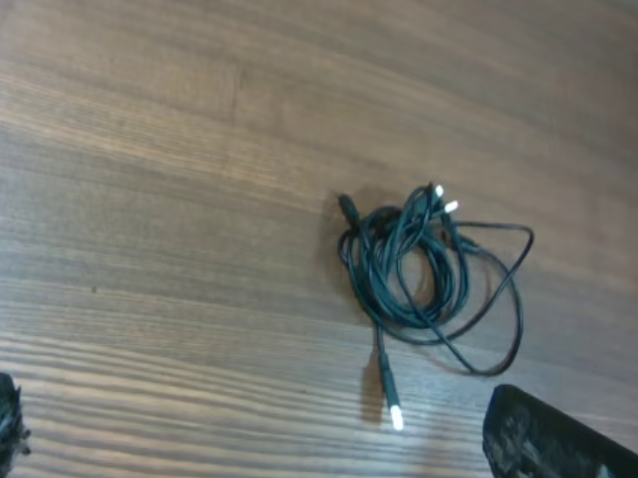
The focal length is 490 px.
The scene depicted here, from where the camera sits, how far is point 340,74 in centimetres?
41.3

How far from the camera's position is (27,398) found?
24.6 centimetres

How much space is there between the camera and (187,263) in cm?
30.8

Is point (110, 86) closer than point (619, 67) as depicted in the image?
Yes

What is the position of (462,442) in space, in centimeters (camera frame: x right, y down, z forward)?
(10.1, 14.6, 36.7)

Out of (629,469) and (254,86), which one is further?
(254,86)

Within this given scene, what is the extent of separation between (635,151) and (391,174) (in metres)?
0.339

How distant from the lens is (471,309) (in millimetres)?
406

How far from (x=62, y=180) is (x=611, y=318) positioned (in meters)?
0.478

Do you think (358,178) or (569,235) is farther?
(569,235)

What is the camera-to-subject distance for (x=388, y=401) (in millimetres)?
344

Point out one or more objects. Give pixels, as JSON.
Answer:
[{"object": "cables", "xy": [421, 266]}]

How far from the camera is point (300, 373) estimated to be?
32.3 cm

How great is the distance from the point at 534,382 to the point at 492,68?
0.300 meters

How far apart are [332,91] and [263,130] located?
0.078m

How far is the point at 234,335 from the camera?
1.014ft

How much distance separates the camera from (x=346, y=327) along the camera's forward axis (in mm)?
348

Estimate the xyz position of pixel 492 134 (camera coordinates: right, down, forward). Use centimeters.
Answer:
(16.1, -9.8, 47.9)
